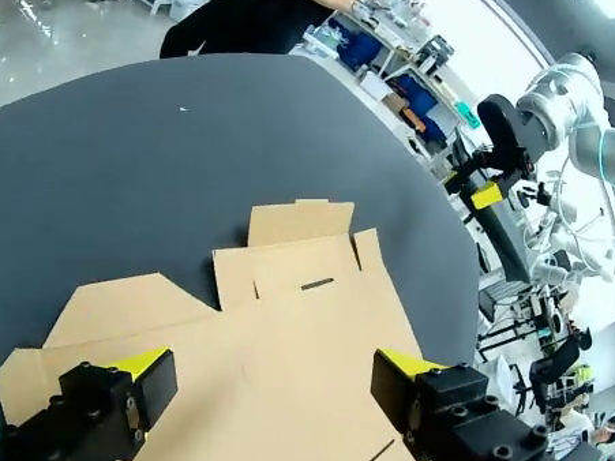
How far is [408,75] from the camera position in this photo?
3562 millimetres

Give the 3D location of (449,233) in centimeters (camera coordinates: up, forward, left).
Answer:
(-0.3, 57.2, -30.9)

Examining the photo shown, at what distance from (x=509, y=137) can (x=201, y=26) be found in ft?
3.744

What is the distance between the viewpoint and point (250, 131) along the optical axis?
1.122 ft

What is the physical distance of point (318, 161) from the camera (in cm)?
39.3

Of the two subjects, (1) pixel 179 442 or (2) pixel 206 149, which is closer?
(1) pixel 179 442

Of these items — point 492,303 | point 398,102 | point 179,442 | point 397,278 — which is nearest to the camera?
point 179,442

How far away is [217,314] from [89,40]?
2.293 metres

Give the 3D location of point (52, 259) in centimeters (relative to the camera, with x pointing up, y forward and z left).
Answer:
(-1.8, 14.3, 17.8)

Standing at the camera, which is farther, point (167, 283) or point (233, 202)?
point (233, 202)

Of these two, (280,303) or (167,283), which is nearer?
(167,283)

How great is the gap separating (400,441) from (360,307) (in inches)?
6.34

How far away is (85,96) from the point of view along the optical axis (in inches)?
8.69

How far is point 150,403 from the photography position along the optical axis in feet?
0.233

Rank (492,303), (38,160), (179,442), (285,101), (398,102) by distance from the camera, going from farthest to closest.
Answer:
(398,102) > (492,303) > (285,101) > (38,160) > (179,442)

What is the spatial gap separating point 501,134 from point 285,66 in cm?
43.0

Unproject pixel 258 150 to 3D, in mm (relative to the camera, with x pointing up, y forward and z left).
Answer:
(95, 330, 57)

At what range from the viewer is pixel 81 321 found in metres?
0.137

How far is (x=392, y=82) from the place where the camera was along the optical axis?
3.740 m

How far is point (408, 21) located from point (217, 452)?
4968mm

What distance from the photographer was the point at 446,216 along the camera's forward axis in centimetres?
62.0

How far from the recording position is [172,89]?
30.3 cm

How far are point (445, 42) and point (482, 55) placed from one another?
0.660 meters
